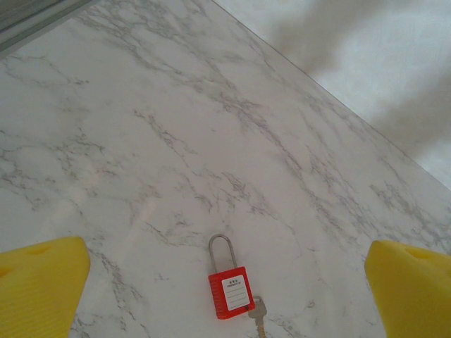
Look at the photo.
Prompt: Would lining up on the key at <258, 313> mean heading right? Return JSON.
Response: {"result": true}

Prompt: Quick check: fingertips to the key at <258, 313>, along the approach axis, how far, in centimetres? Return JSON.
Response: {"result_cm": 12.3}

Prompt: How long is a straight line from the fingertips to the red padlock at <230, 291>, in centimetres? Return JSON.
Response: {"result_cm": 21.8}

